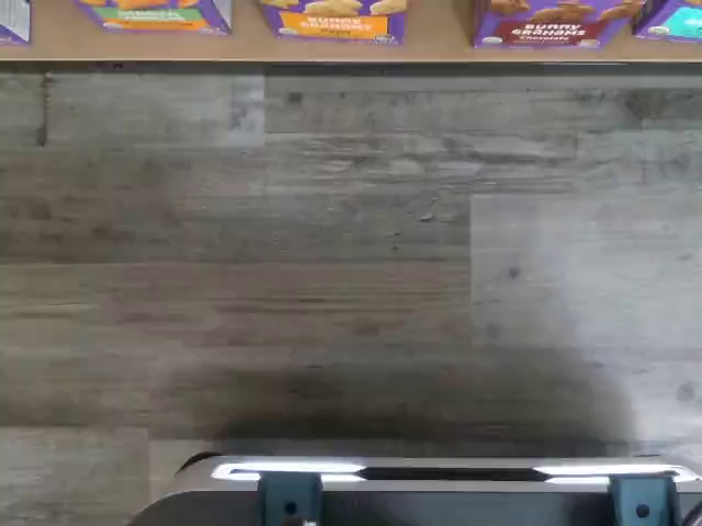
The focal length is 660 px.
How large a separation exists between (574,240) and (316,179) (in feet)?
1.04

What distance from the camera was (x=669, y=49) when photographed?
2.356 feet

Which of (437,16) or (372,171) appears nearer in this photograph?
(437,16)

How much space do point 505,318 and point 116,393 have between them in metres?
0.48

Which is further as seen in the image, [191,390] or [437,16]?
[191,390]

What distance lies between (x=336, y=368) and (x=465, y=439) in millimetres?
177

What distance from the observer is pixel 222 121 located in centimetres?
79.9

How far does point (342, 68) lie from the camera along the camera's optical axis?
2.609ft

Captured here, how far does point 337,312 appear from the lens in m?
0.80

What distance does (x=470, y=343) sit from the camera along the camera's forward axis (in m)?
0.79

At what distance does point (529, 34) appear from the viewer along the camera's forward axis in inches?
26.38

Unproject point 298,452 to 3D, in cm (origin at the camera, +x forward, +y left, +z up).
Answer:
(79.9, 7.4, -21.4)

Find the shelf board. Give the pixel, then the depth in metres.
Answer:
(439, 46), 0.724 metres

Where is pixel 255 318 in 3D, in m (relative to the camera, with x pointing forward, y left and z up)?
(0.800, 0.128, -0.053)

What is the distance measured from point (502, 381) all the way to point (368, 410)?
0.17 m

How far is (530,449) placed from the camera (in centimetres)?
79.3

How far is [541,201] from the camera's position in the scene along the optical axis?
2.593 feet
